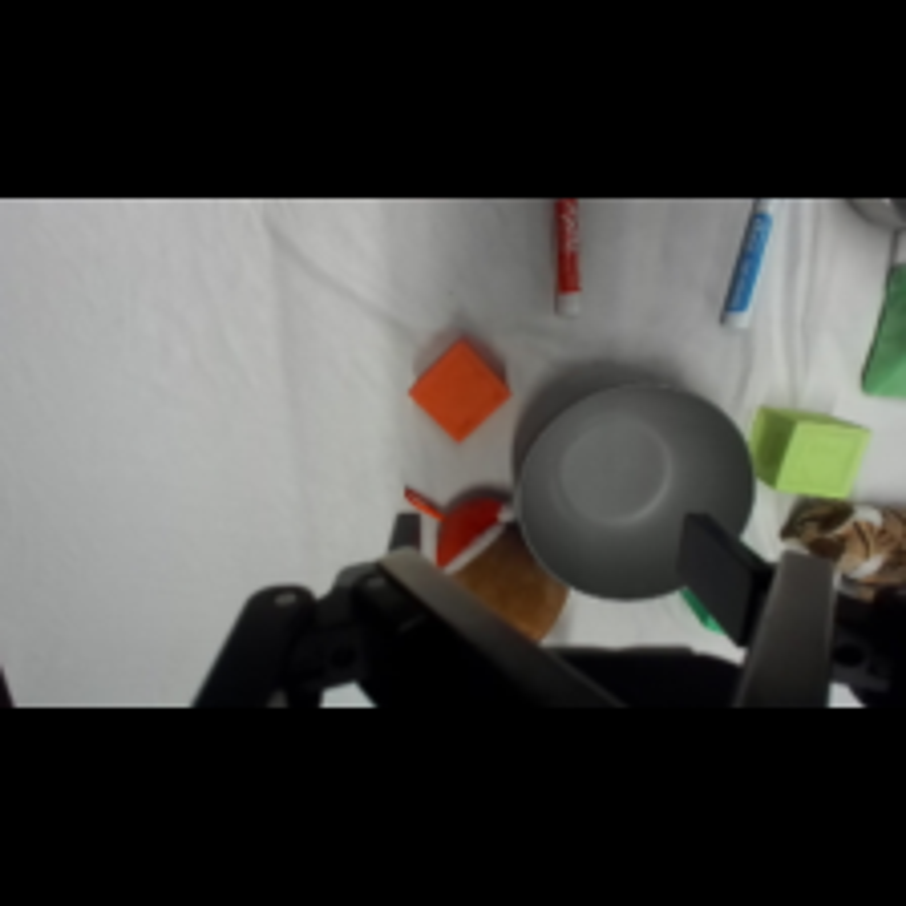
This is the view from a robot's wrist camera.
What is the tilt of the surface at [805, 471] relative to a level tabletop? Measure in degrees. 4
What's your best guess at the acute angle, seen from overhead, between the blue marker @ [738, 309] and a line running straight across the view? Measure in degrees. 84
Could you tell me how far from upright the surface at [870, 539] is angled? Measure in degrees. 69
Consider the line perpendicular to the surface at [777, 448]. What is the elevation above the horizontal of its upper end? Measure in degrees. 3
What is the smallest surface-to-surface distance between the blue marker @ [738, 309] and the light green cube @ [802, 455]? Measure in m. 0.069
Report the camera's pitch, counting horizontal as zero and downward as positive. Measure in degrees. 73
